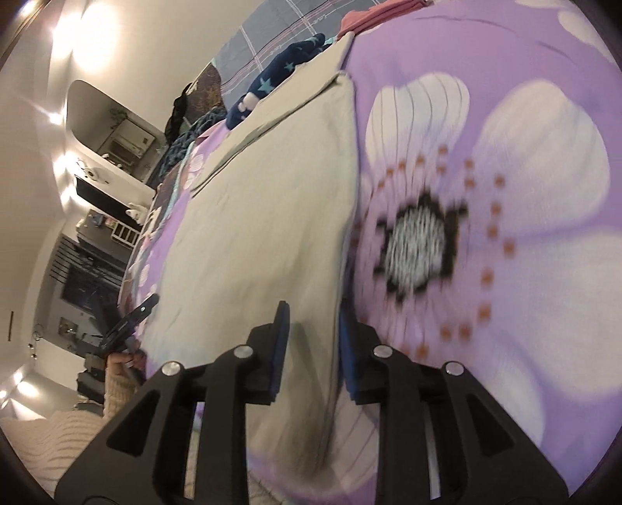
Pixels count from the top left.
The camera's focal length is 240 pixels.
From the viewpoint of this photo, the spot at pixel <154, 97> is 53.3 in away.
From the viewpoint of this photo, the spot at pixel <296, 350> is 4.7 in away.
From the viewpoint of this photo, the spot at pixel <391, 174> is 5.0 in away.
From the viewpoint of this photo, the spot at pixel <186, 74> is 46.7 in away.
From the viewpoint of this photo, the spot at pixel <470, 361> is 2.7 in away.
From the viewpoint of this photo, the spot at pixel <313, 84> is 11.3 in away.
